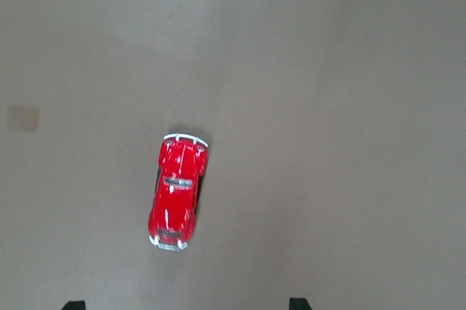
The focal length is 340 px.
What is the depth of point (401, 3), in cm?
32.6
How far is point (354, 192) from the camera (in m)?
0.36
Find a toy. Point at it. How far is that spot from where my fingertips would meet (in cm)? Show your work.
Where the fingertips would meet: at (189, 306), depth: about 16.4 cm
Toy: at (184, 153), depth: about 32.4 cm
Forward = object depth - fingertip depth = 32.4 - 16.4 = 16.0 cm
Right of the fingertips: about -1.5 cm
Down from the fingertips: about -8.5 cm
Total distance = sqrt(forward^2 + right^2 + down^2) = sqrt(16.0^2 + (-1.5)^2 + (-8.5)^2) = 18.2 cm
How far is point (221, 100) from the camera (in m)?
0.34
